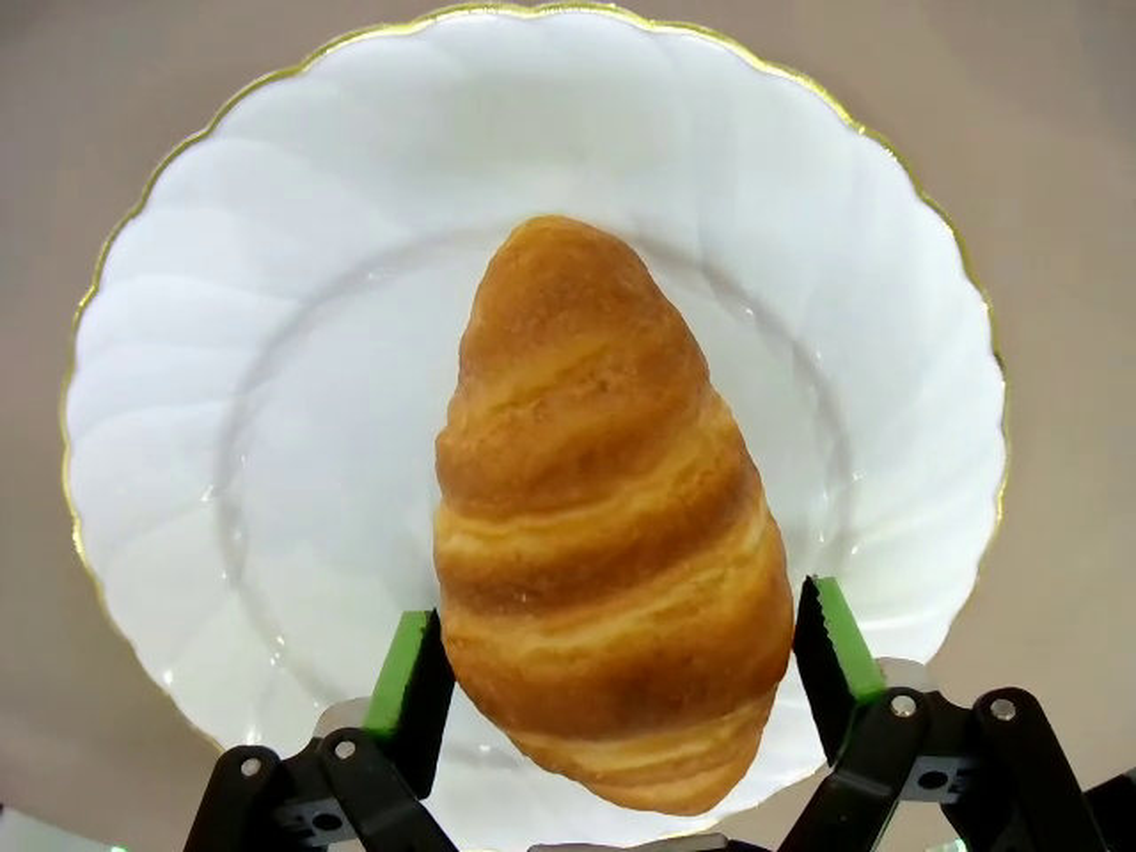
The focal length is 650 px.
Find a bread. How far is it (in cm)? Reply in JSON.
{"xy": [604, 513], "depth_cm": 9.9}
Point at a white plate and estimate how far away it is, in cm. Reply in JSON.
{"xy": [213, 446], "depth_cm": 12.1}
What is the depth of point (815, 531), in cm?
13.8
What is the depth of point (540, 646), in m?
0.10
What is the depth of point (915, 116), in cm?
10.8
